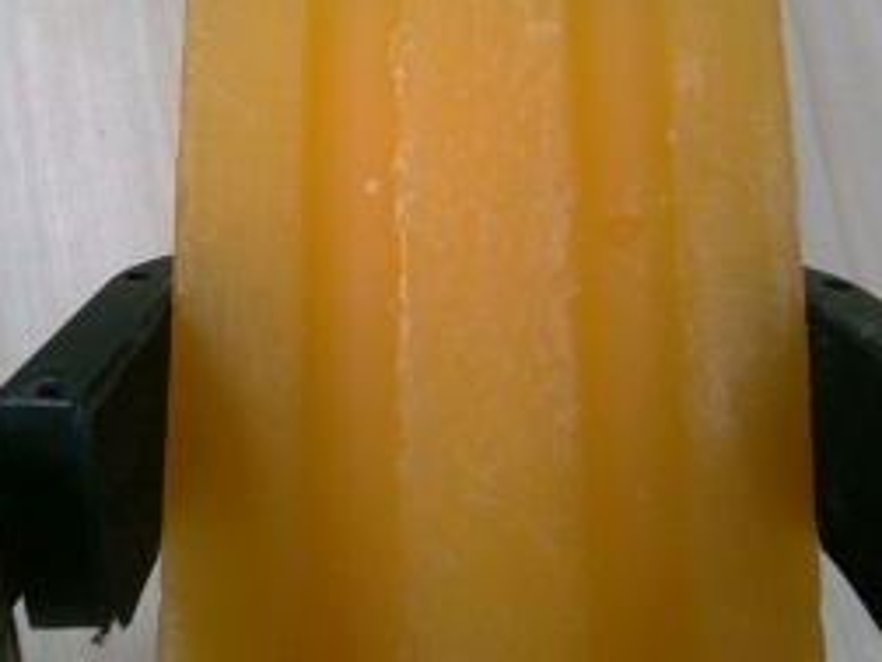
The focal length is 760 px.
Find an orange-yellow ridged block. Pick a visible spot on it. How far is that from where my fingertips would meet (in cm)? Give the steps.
Where the fingertips would meet: pixel (457, 299), depth ≈ 11.2 cm
Orange-yellow ridged block: pixel (488, 443), depth ≈ 7.8 cm
Forward = object depth − fingertip depth = 7.8 − 11.2 = -3.4 cm
Right of the fingertips ≈ 0.0 cm
Down from the fingertips ≈ 1.2 cm
Total distance = √(forward² + right² + down²) = √((-3.4)² + 0.0² + 1.2²) = 3.6 cm
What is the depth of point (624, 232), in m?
0.081
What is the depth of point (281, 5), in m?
0.085
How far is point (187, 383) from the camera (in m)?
0.081
